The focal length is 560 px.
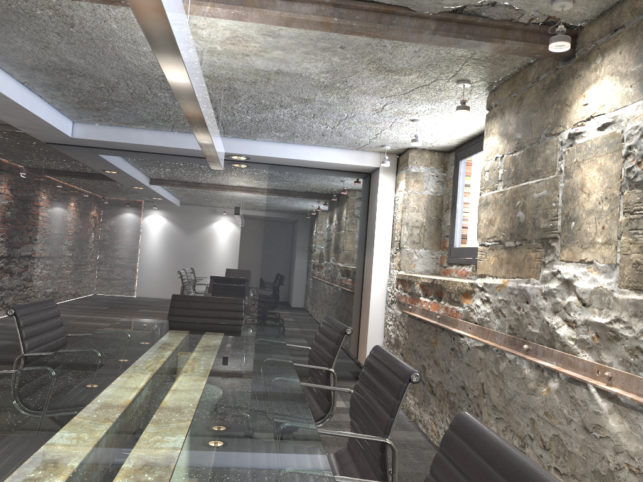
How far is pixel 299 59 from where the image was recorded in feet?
9.39

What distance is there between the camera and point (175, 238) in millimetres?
5233

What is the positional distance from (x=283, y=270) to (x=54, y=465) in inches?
168

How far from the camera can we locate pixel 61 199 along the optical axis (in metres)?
5.12

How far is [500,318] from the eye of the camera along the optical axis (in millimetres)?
2740

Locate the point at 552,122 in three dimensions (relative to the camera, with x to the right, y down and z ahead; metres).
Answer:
(1.00, -0.51, 2.40)

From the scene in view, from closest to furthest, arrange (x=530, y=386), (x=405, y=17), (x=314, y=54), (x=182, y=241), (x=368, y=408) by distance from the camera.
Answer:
(x=368, y=408)
(x=405, y=17)
(x=530, y=386)
(x=314, y=54)
(x=182, y=241)

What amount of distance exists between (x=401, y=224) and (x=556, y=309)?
2.56m

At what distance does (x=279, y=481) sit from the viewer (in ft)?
3.46

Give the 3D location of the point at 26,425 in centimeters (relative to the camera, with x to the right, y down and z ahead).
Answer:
(-67, 42, 127)

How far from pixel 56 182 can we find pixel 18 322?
3136mm

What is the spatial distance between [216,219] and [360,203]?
1.39m

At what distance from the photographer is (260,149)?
16.2 feet

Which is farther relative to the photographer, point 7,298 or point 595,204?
point 7,298

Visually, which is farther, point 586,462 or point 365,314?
point 365,314

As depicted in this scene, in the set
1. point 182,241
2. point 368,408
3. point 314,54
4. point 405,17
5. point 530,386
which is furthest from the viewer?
point 182,241

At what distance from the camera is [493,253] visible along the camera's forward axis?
2.91 meters

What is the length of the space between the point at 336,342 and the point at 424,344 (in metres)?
1.46

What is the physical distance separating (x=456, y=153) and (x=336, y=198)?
4.26ft

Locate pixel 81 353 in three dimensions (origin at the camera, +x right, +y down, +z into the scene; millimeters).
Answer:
(-917, 429, 2133)

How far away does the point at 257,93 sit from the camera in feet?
11.6

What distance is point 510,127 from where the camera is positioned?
9.22 feet

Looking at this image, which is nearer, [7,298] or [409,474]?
[409,474]
